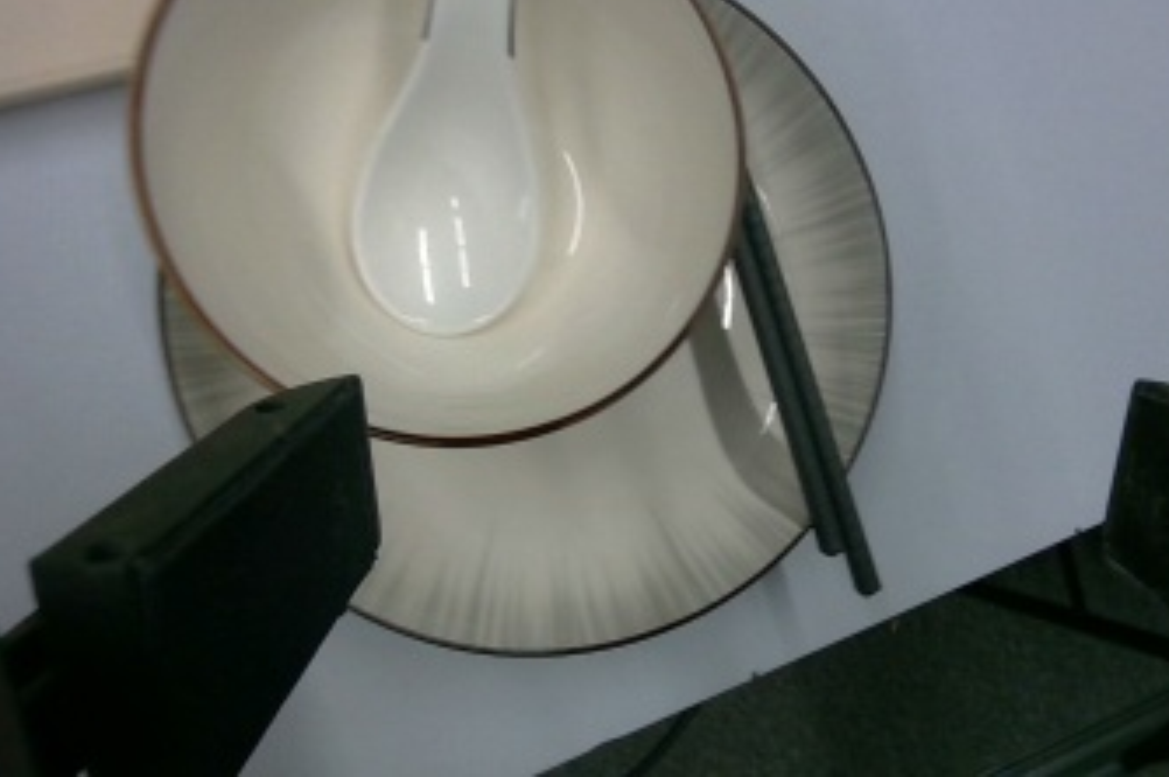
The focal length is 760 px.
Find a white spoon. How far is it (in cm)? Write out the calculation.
Location: (446, 222)
Edge pixels: (379, 136), (526, 136)
Apparent size = 526 − 379 = 147 px
Real size ≈ 3.3 cm
Depth = focal length × real size ÷ apparent size = 760 × 3.3 ÷ 147 = 17.1 cm
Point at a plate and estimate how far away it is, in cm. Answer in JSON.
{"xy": [575, 537], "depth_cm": 21.3}
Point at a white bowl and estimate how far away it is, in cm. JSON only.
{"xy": [281, 43], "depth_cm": 15.8}
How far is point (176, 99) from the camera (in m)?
0.141
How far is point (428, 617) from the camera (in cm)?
18.8
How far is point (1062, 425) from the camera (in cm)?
25.5
